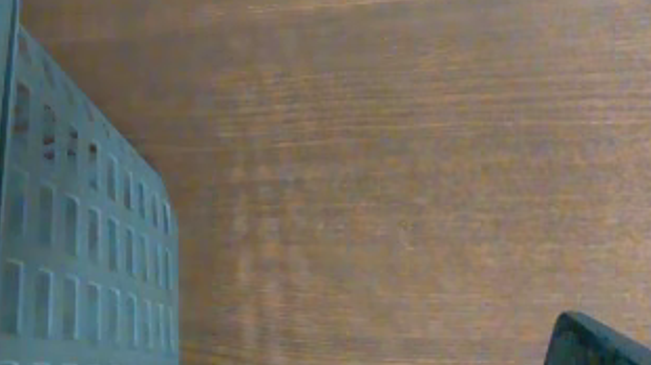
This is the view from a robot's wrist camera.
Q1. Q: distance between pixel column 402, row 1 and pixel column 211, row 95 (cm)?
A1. 16.0cm.

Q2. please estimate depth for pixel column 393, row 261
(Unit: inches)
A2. 18.1in.

